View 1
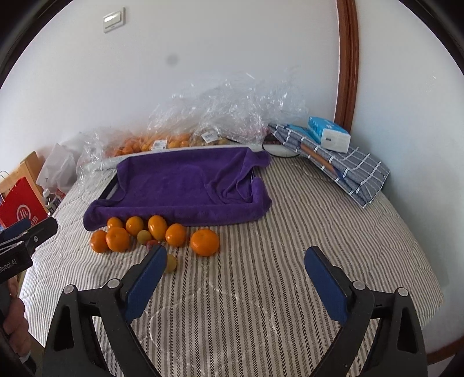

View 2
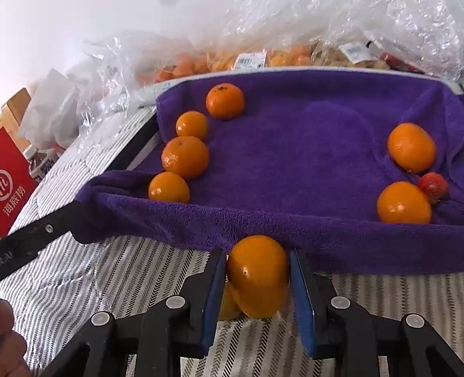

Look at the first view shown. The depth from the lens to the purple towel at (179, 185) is 37.0 cm.
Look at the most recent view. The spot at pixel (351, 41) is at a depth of 27.9 cm.
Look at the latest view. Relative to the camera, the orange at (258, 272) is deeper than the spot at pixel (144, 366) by 5.7 cm.
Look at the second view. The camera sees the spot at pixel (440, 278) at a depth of 10.7 cm.
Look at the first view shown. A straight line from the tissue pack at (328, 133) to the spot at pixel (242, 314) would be 44.3 cm long.
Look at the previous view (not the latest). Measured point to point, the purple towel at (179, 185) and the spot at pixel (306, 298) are 31.8 cm apart.
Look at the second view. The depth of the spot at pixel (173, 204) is 15.9 cm.
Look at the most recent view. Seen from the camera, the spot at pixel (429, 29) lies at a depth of 19.8 cm.
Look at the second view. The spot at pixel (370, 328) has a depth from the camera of 5.9 cm.
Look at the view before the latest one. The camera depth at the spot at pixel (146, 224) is 27.8 cm.
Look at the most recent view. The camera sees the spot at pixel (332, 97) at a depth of 25.2 cm.
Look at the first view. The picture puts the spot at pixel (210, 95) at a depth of 48.6 cm.
